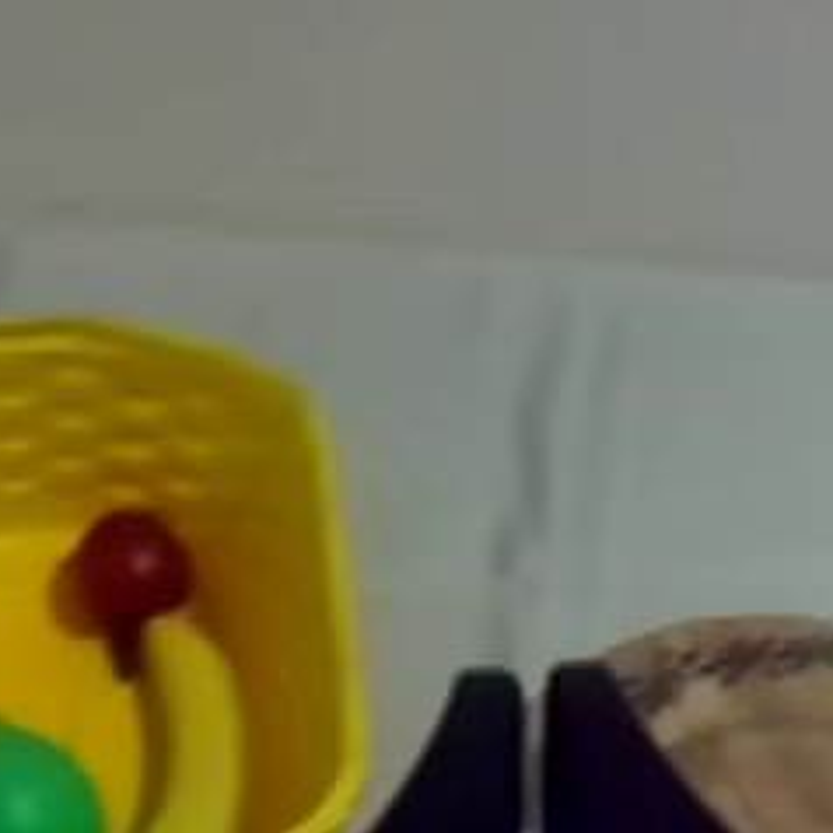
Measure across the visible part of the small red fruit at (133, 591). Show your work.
Physical size ≈ 4.5 cm
Edges: (78, 549), (164, 614)
Size in pixels = sqrt((164 - 78)^2 + (614 - 549)^2) = 108 px
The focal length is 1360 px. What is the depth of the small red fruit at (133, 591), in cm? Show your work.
Depth = focal length * physical size / size in pixels = 1360 * 4.5 / 108 = 56.7 cm
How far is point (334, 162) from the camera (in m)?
0.754
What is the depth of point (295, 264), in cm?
76.0
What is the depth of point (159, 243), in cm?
74.9
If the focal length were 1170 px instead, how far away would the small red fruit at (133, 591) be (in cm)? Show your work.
Depth = focal length * physical size / size in pixels = 1170 * 4.5 / 108 = 48.8 cm
